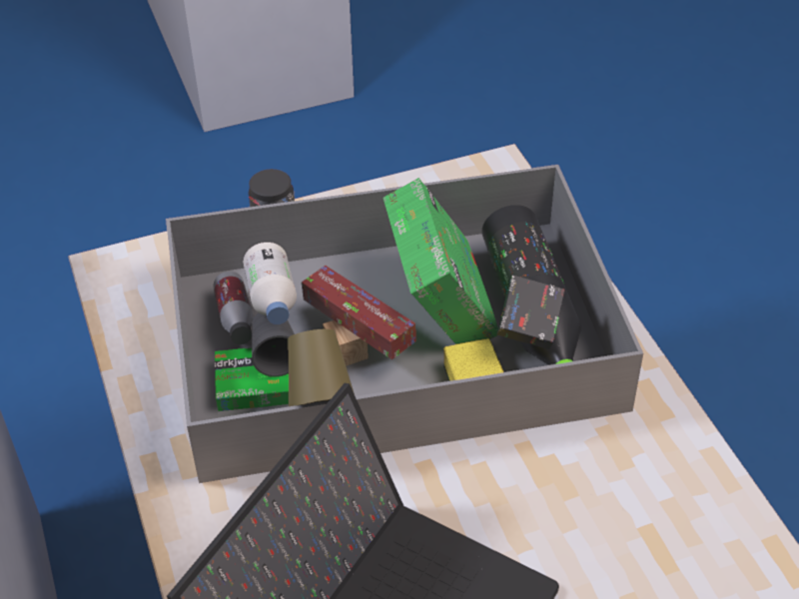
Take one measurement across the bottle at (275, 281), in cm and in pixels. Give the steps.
Real size ≈ 6.0 cm
Opposite edges: (249, 288), (292, 278)
Size in the image = √((292 − 249)² + (288 − 278)²) = 44 px
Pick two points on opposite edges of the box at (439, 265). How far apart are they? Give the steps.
Real size ≈ 24.8 cm
Opposite edges: (410, 182), (466, 343)
Size in the image = √((466 − 410)² + (343 − 182)²) = 170 px
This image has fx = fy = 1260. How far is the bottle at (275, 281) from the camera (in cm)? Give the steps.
Distance = focal length × real size / size in the image = 1260 × 6.0 / 44 = 171.8 cm
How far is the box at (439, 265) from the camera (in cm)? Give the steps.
Distance = focal length × real size / size in the image = 1260 × 24.8 / 170 = 183.8 cm
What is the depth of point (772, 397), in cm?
256.4
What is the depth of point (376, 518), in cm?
157.5
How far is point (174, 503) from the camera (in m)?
1.640
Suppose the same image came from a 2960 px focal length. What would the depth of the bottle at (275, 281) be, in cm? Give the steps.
Distance = focal length × real size / size in the image = 2960 × 6.0 / 44 = 403.6 cm
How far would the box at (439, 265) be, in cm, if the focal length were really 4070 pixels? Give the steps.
Distance = focal length × real size / size in the image = 4070 × 24.8 / 170 = 593.7 cm
